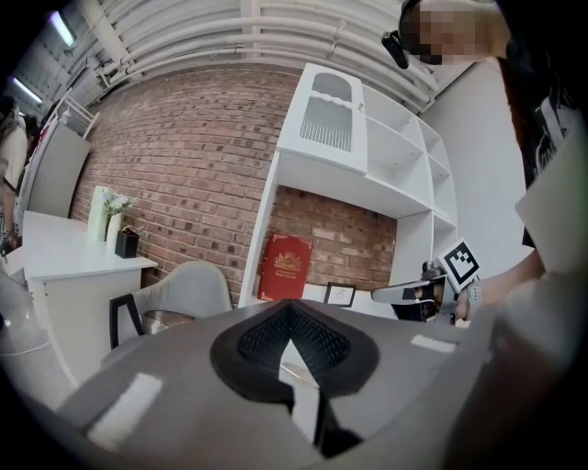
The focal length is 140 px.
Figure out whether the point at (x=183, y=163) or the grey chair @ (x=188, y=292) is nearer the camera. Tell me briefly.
The grey chair @ (x=188, y=292), I think.
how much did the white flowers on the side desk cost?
Can't tell the flowers' price from a photo.
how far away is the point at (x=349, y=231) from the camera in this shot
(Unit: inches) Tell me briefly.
Estimated at 28.8 inches.
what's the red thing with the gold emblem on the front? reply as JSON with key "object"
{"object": "red book or folder with a gold emblem"}
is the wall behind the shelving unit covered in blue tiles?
No, that wall is reddish-brown brick.
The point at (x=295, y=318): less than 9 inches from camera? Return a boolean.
True
